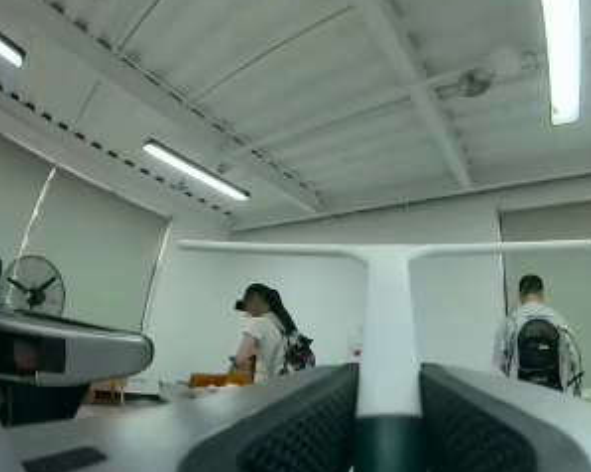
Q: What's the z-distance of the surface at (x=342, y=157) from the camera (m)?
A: 2.85m.
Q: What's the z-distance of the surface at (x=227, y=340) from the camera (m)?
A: 4.43m.
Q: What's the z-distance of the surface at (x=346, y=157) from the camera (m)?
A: 2.83m.
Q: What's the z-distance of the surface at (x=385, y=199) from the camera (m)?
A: 3.15m.
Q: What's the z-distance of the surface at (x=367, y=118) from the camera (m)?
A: 2.23m.
